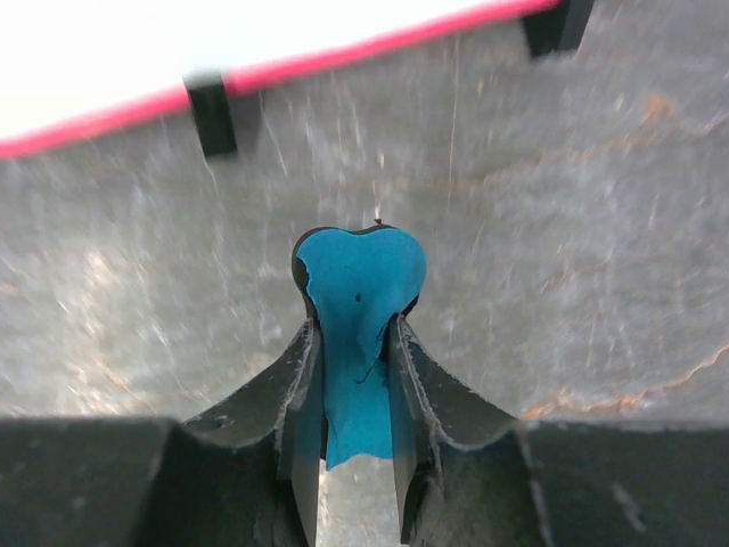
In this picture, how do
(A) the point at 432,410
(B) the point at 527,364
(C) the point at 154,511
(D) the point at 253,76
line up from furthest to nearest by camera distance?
(B) the point at 527,364, (D) the point at 253,76, (A) the point at 432,410, (C) the point at 154,511

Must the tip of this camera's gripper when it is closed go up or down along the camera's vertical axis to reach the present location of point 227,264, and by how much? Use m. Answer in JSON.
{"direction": "up", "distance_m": 0.021}

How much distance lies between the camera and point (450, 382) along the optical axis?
0.096m

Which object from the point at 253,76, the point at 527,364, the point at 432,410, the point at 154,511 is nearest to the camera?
the point at 154,511

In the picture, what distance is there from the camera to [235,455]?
4.3 cm

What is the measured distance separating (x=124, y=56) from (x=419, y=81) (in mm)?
120

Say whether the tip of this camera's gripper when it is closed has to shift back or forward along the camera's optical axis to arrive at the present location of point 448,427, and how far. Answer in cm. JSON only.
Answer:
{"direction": "back", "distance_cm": 7.7}

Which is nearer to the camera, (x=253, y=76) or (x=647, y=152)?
(x=253, y=76)

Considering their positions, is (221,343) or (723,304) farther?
(723,304)

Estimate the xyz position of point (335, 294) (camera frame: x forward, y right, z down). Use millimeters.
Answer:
(138, -8, 6)

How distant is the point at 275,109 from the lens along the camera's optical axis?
210mm

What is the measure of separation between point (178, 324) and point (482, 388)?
142 mm

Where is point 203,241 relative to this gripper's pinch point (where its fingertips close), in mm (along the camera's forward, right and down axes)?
(59, -66, -31)

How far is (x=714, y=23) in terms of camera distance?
246mm

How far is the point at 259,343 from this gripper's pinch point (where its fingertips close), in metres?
0.080

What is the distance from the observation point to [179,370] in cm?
20.9

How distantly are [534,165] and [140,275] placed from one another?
0.184 metres

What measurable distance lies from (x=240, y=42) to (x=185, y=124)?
0.159 feet

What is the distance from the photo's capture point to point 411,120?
0.725ft

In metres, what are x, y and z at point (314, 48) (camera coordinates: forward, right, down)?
(0.183, -0.019, -0.084)

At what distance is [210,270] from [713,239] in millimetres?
251

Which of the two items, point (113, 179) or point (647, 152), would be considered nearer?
point (113, 179)

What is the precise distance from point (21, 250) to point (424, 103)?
0.180m

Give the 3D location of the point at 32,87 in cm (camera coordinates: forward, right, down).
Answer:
(16.0, -10.9, -6.1)

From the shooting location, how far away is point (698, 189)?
9.86 inches

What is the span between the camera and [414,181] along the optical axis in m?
0.223

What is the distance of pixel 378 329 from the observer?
0.461ft
